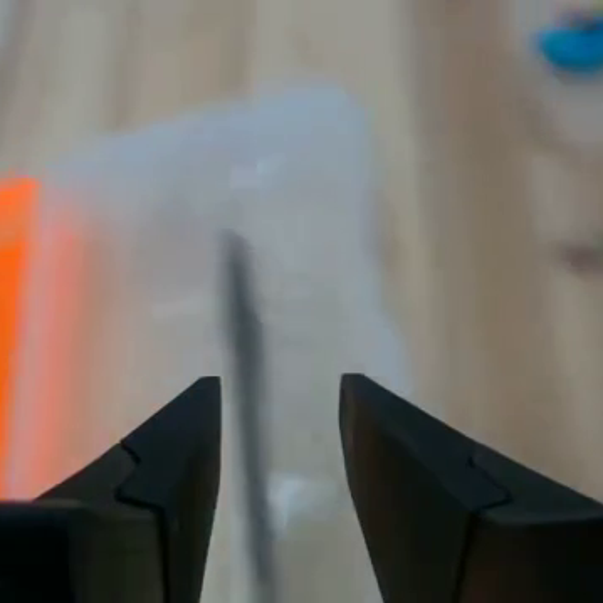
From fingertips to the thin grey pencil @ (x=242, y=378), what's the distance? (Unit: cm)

9

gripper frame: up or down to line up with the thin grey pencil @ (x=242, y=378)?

down

